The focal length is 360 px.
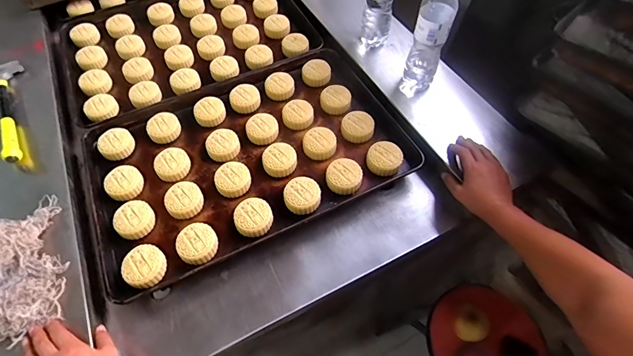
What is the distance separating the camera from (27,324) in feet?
1.682

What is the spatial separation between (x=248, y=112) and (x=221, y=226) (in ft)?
0.912

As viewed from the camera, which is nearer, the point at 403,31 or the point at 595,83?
the point at 595,83

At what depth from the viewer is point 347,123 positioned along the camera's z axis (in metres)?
0.739

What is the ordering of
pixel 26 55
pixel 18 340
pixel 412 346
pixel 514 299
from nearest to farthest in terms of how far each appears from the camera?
1. pixel 18 340
2. pixel 26 55
3. pixel 514 299
4. pixel 412 346

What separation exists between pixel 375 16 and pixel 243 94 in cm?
33.3

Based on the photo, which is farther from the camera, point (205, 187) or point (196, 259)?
point (205, 187)

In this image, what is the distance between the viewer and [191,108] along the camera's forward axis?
2.536 ft

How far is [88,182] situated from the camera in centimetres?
68.0

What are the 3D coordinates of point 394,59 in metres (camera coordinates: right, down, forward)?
(0.183, -0.279, 0.851)

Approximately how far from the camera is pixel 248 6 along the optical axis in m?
0.986

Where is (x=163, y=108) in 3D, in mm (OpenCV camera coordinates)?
(-337, -153, 775)

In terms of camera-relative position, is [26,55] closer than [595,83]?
No

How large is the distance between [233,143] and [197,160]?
0.270ft

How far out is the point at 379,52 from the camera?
859mm

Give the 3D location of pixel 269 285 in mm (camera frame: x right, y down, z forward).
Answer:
(-80, 183, 616)

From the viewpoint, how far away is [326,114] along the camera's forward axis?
0.793 m

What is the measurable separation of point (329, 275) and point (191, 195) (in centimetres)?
28.7

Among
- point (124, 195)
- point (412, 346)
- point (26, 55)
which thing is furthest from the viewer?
point (412, 346)

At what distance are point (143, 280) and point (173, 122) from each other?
0.337m

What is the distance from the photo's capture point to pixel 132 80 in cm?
83.9

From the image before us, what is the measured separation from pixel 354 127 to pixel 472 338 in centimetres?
60.8

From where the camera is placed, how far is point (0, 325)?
49.7 centimetres
